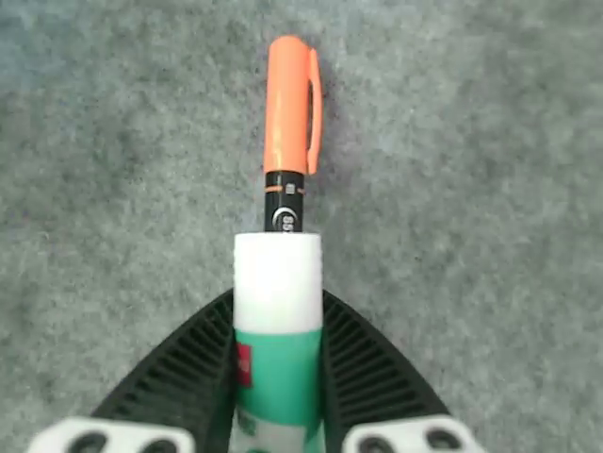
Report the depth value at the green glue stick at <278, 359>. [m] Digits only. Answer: 0.102
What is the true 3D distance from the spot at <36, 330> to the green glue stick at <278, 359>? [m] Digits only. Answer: 0.094
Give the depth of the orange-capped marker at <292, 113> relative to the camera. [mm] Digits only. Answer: 120
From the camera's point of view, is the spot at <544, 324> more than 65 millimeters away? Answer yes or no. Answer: Yes.
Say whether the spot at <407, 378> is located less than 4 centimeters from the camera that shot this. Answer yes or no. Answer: No.
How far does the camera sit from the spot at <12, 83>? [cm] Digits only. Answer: 13.5
